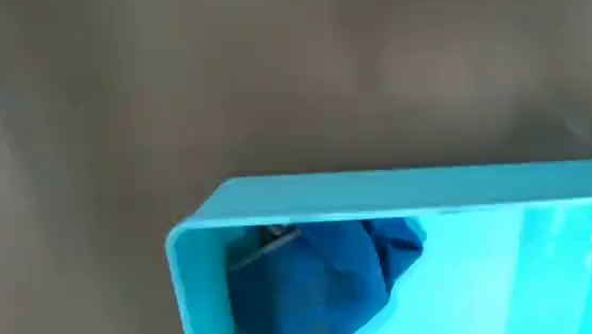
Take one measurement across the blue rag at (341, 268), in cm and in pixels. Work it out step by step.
Actual size ≈ 14.5 cm
Endpoints: (240, 331), (410, 227)
Size in the image = √((410 − 240)² + (331 − 227)²) = 199 px
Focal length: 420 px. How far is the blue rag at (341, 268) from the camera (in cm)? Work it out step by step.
Depth = focal length × actual size / size in the image = 420 × 14.5 / 199 = 30.6 cm
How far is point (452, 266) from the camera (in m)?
0.333
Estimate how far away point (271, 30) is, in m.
0.260
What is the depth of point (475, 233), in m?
0.325
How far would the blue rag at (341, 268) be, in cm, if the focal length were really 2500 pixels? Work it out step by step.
Depth = focal length × actual size / size in the image = 2500 × 14.5 / 199 = 182.2 cm
